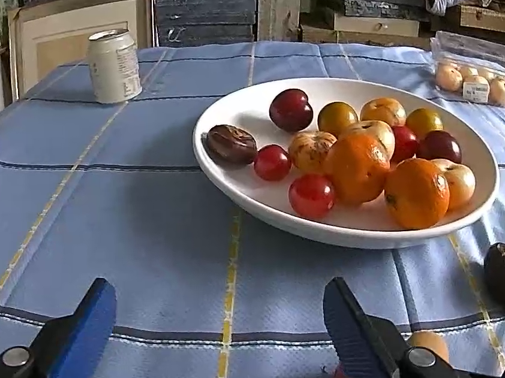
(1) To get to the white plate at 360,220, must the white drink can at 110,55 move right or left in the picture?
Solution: Right
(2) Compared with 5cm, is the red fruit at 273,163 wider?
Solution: Nope
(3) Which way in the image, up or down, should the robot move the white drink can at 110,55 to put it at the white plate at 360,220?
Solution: Down
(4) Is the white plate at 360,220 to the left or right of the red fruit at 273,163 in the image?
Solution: Right
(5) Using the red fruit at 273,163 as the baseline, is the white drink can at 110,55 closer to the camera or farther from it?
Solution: Farther
